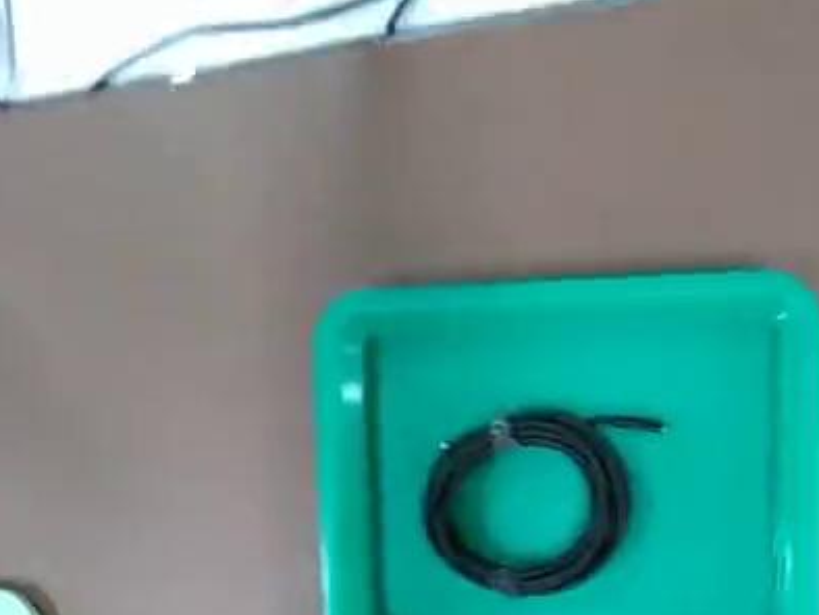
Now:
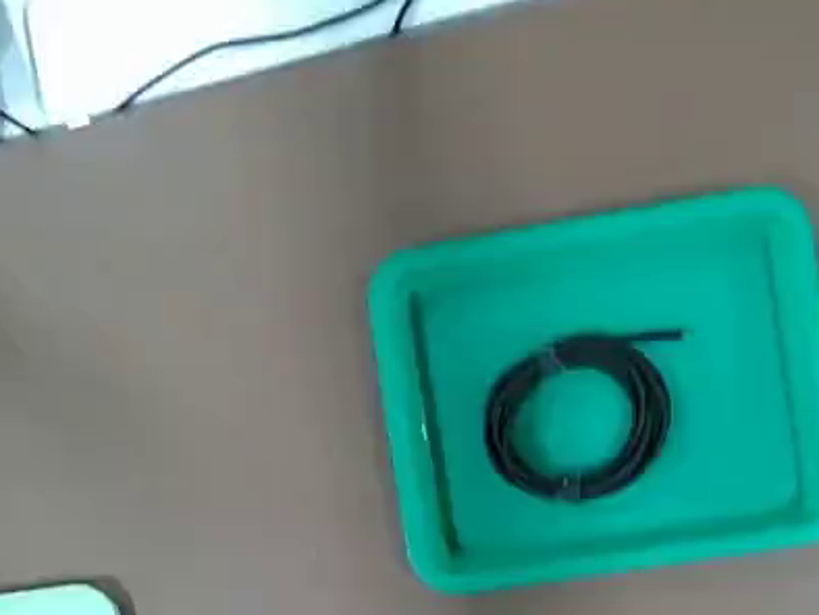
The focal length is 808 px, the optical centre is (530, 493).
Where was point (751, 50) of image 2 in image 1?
[792, 101]
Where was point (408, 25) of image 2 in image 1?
[404, 27]
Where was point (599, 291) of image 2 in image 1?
[574, 363]
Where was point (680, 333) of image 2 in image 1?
[659, 423]
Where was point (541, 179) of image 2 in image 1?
[527, 225]
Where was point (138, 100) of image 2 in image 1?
[117, 79]
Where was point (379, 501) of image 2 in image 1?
[309, 556]
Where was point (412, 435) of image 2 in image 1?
[345, 495]
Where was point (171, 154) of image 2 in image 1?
[138, 147]
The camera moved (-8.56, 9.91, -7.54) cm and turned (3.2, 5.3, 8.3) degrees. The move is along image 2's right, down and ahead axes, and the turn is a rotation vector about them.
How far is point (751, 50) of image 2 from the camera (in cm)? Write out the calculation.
Match in image 1: (792, 101)
Lens distortion: small
Without the rotation = (792, 101) rotated by (-3.2, -5.3, -8.3) degrees = (654, 136)
Disparity in x = 654 - 751 = -97 px
Pixels from centre = 654 - 530 = 124 px
Depth = (focal length * move right - pixels from centre * move ahead) / disparity = (808 * (-8.56) - 124 * (-7.54)) / (-97) = (-6916.48 - (-934.96)) / (-97) = -5981.52 / (-97) = 61.7 cm
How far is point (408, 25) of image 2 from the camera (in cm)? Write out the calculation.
Match in image 1: (404, 27)
Lens distortion: small
Without the rotation = (404, 27) rotated by (-3.2, -5.3, -8.3) degrees = (268, 104)
Disparity in x = 268 - 408 = -140 px
Pixels from centre = 268 - 530 = -262 px
Depth = (focal length * move right - pixels from centre * move ahead) / disparity = (808 * (-8.56) - (-262) * (-7.54)) / (-140) = (-6916.48 - 1975.48) / (-140) = -8891.96 / (-140) = 63.5 cm
